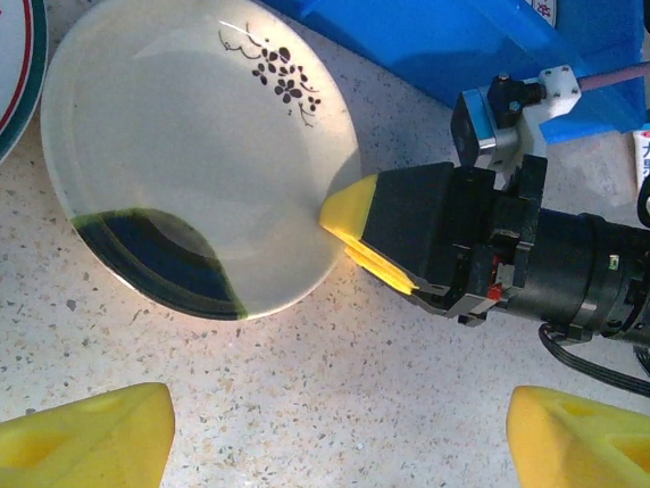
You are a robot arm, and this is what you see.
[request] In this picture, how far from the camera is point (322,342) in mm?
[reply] Around 243 mm.
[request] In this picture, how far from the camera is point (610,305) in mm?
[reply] Around 193 mm.
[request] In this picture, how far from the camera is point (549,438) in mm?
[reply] Around 75 mm.
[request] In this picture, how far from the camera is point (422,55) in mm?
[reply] Around 262 mm.
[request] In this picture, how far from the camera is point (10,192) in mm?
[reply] Around 163 mm.
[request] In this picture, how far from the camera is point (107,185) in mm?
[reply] Around 182 mm.
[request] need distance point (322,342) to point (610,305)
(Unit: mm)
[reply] Around 141 mm.
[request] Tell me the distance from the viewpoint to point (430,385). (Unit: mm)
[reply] 295 mm from the camera.
